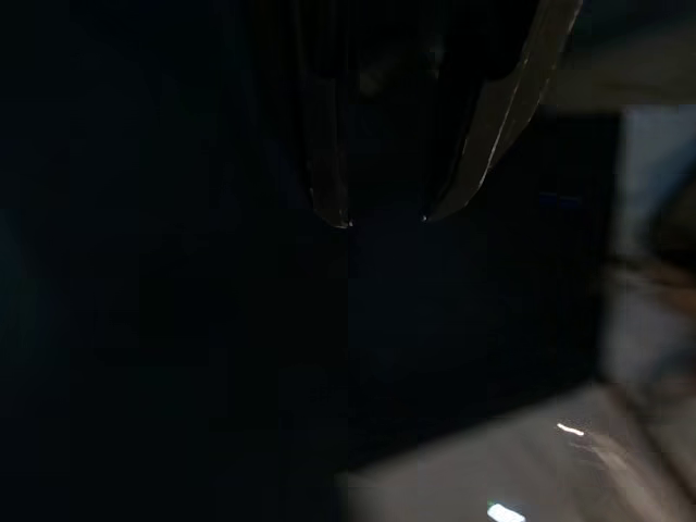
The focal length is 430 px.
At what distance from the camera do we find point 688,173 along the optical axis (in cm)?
83.8

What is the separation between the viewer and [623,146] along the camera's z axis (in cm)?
78.4

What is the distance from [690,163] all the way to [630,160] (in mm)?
141

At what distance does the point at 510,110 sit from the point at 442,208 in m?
0.027

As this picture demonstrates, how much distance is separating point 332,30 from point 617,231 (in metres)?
0.963

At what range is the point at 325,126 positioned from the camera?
0.076 metres

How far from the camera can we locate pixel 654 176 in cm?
82.5

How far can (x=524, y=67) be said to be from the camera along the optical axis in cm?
6.6

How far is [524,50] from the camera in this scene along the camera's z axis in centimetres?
6.4

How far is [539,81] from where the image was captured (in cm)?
7.1

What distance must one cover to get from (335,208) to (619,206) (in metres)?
0.913

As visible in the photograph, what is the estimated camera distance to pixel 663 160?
814mm

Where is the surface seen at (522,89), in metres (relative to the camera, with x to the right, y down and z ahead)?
(0.030, -0.030, 0.072)

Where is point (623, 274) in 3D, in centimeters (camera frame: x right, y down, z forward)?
(58.9, 1.9, 90.9)

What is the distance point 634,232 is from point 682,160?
15.5 cm

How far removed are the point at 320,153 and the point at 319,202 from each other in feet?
0.057

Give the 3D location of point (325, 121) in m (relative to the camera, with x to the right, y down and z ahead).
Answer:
(-0.004, -0.025, 0.075)

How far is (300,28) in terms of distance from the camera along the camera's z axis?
2.44 inches
